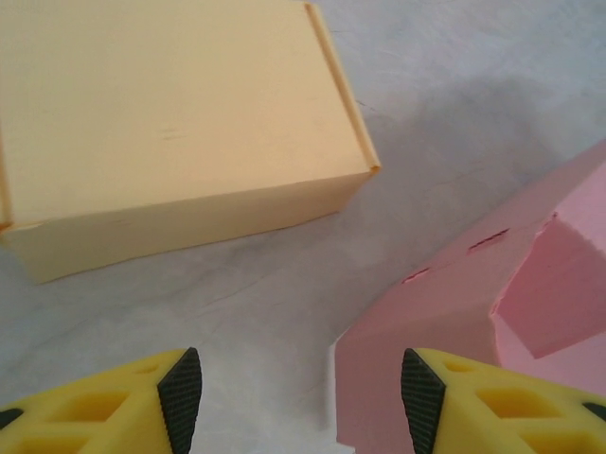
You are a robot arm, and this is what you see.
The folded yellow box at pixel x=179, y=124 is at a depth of 14.4 cm.
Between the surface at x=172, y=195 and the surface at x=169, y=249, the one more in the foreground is the surface at x=172, y=195.
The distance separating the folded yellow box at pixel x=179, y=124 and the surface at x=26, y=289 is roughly 8.8 cm.
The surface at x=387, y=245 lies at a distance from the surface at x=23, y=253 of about 17.1 cm.
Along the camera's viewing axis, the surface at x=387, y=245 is 21.5 cm out.
